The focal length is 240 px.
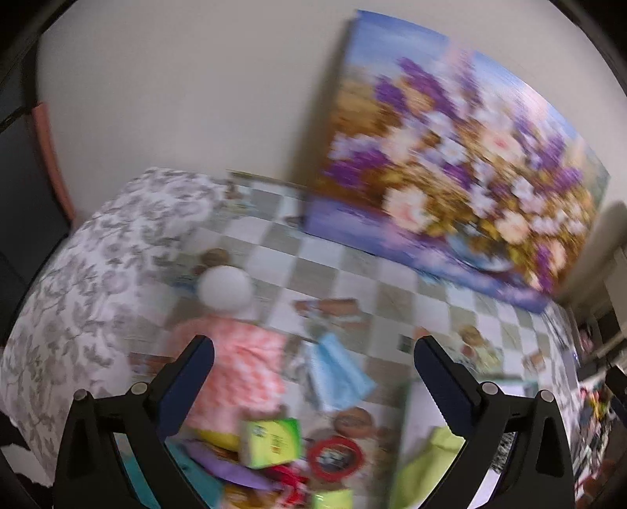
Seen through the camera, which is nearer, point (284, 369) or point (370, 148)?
point (284, 369)

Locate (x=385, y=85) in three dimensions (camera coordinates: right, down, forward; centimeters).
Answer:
(10.2, -25.8, 25.4)

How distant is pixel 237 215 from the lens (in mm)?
421

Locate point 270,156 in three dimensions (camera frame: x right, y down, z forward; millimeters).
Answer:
(-85, -227, 444)

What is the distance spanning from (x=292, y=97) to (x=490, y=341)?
1.821 feet

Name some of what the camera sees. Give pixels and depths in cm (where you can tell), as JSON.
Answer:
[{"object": "red ring", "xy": [333, 456]}, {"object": "lime-green cloth", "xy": [427, 466]}, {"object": "light blue cloth", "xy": [339, 376], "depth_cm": 25.1}, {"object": "green box", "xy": [272, 443], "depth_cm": 17.7}, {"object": "floral quilt", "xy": [78, 294]}]

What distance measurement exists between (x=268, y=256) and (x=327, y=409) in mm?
239

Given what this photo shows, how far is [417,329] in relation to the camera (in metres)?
0.324

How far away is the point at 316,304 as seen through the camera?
0.331 m

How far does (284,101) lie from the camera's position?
356 mm

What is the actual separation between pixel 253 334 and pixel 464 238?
1.172 ft

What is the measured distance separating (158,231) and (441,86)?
0.521 m

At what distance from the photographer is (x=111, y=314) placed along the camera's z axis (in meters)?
0.260

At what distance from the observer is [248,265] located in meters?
0.355

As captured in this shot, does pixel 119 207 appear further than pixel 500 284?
Yes

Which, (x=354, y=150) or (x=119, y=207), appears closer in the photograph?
(x=354, y=150)

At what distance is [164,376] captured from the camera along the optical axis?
2.74 inches

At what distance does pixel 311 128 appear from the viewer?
384 millimetres
